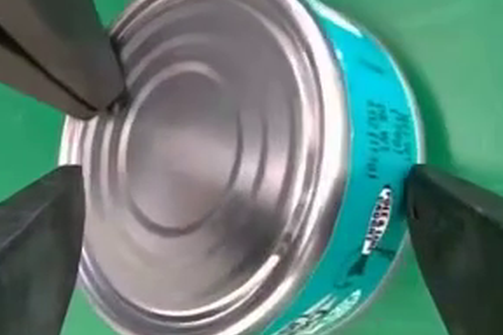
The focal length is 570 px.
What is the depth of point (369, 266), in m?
0.11
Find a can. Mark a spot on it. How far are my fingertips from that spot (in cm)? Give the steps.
Where the fingertips would meet: at (260, 196), depth ≈ 10.9 cm
Can: at (226, 206), depth ≈ 10.9 cm
Ahead = object depth - fingertip depth = 10.9 - 10.9 = 0.0 cm
Right of the fingertips ≈ -0.7 cm
Down from the fingertips ≈ 0.2 cm
Distance = √(ahead² + right² + down²) = √(0.0² + (-0.7)² + 0.2²) = 0.7 cm
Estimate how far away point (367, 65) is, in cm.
11.5
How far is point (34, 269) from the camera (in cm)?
7.9
